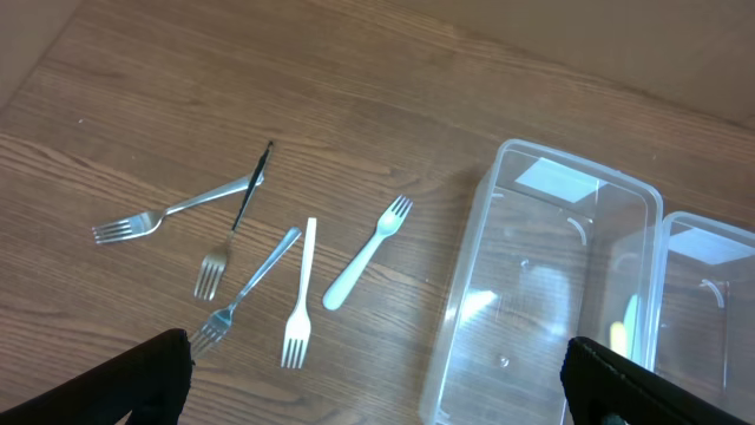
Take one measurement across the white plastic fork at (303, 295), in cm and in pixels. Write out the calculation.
Real span: about 16.7 cm
Endpoints: (292, 367), (315, 219)
Span in the image = sqrt((315 - 292)^2 + (367 - 219)^2) = 150 px
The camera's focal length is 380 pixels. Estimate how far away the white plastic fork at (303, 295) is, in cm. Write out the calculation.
Depth = focal length * real span / span in the image = 380 * 16.7 / 150 = 42.3 cm
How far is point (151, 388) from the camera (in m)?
0.079
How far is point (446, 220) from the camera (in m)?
0.479
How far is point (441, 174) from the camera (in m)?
0.496
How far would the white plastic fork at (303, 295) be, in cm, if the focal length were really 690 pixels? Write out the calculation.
Depth = focal length * real span / span in the image = 690 * 16.7 / 150 = 76.8 cm
